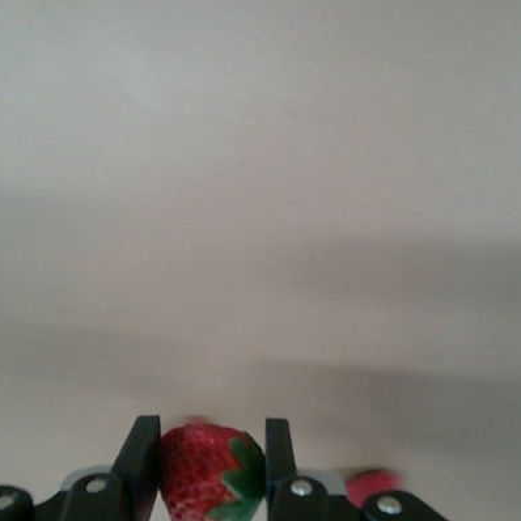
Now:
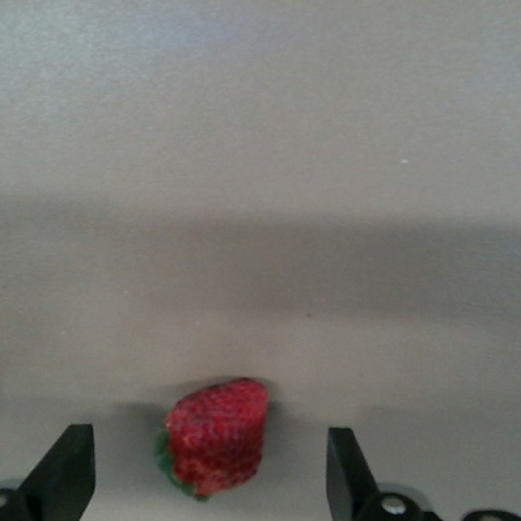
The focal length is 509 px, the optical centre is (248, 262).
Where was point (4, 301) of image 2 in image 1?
[246, 410]
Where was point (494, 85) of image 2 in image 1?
out of view
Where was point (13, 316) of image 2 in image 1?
[250, 419]
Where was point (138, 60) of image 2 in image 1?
[340, 285]
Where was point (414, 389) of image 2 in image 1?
[495, 481]
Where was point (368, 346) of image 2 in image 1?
[466, 452]
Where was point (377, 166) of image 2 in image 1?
[479, 351]
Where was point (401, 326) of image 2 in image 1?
[488, 443]
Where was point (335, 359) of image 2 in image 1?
[445, 459]
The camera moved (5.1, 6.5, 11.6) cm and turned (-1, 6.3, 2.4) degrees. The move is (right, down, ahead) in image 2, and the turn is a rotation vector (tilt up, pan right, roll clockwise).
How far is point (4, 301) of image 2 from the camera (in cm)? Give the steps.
Match in image 1: (246, 410)
Lens distortion: small
Without the rotation = (246, 410) rotated by (1, -6.3, -2.4) degrees = (196, 402)
Shift in x = 196 − 4 = 192 px
Pixels from centre = 196 − 248 = -52 px
Depth = (focal length × move right − pixels from centre × move ahead) ÷ shift = (509 × 5.1 − (-52) × 11.6) ÷ 192 = (2595.9 − (-603.2)) ÷ 192 = 3199.1 ÷ 192 = 16.7 cm
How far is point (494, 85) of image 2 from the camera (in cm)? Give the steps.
Match in image 1: out of view, so can't triangulate
Estimated depth ≈ 14.8 cm
